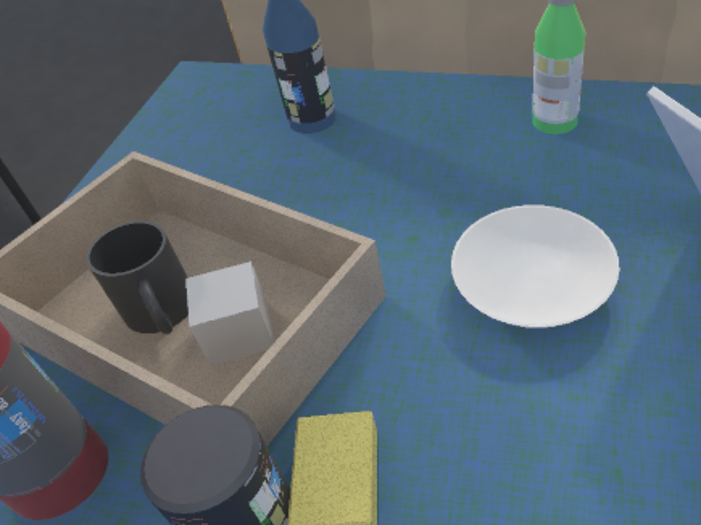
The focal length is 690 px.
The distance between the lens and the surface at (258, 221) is 26.9 inches.
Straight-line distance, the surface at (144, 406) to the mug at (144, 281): 4.1 inches.
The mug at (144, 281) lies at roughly 24.4 inches from the camera.
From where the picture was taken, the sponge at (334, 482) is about 19.6 inches away.
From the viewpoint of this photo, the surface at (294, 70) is 31.4 inches away.
